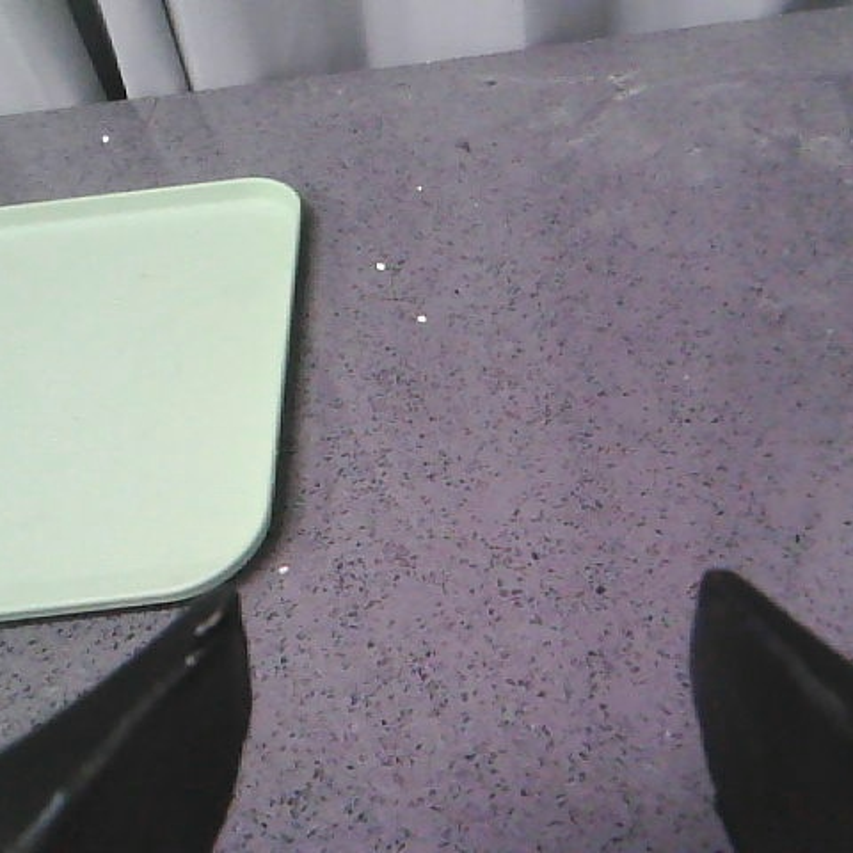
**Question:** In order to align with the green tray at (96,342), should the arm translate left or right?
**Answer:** left

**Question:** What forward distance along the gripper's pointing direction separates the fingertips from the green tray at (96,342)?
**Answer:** 31.3 centimeters

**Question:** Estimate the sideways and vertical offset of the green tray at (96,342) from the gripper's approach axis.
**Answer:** 18.4 centimeters to the left, then 5.0 centimeters down

